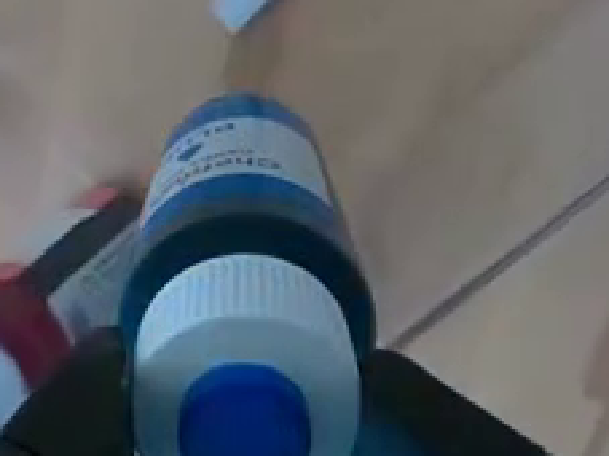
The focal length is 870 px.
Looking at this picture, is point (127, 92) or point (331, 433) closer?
point (331, 433)

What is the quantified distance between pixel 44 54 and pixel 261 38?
6.0 cm

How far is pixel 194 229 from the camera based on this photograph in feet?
0.35

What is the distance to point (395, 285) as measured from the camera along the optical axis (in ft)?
0.77

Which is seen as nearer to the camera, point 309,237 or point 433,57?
point 309,237

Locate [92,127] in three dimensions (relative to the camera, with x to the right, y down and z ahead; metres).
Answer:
(-0.059, -0.028, 0.233)

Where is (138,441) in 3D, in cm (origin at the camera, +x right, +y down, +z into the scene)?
(-1.5, 1.9, 7.5)

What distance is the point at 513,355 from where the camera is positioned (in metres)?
0.23

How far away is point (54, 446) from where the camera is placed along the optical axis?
0.237 ft

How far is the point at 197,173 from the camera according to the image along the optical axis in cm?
12.5

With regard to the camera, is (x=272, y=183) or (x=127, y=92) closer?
(x=272, y=183)

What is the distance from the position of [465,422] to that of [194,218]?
1.64 inches

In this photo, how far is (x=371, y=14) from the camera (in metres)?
0.21

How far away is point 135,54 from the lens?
225 mm

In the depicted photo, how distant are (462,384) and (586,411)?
31mm

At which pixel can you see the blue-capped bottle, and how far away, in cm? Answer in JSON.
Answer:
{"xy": [237, 317], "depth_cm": 9.1}

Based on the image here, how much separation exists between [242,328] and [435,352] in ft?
0.51

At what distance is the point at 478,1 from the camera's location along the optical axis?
0.21 meters
